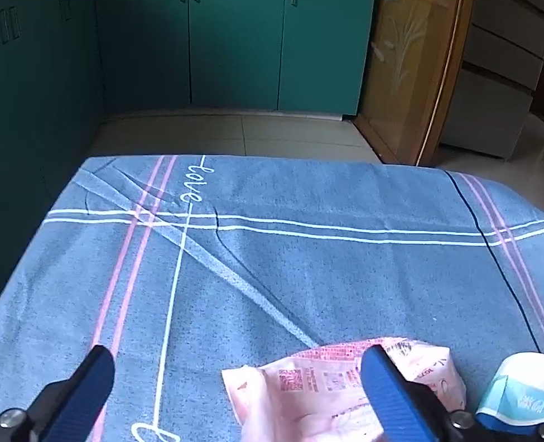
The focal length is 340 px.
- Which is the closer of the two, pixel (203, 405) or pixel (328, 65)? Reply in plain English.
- Of pixel (203, 405) and pixel (328, 65), nearest the camera position is pixel (203, 405).
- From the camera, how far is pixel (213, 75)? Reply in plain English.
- The z-distance from the camera to pixel (213, 75) is 1.51m.
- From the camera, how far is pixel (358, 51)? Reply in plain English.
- The estimated depth of pixel (358, 51) from the camera is 1.50m.
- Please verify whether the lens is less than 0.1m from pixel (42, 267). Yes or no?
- no
